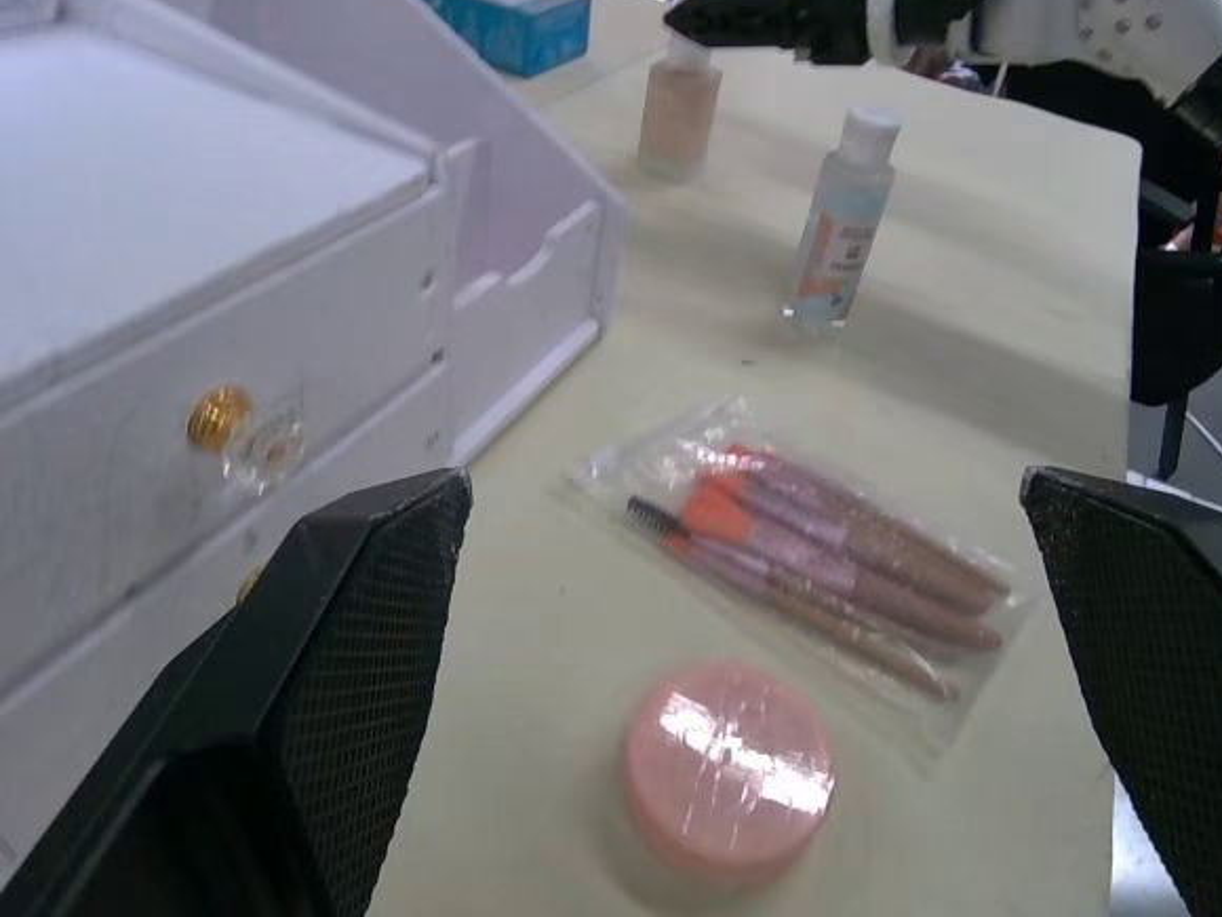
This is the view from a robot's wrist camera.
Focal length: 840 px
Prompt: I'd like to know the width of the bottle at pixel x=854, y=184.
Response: 31 millimeters.

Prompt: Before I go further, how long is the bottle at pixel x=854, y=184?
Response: 109 millimeters.

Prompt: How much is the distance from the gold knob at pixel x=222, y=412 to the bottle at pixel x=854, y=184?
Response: 268 millimeters.

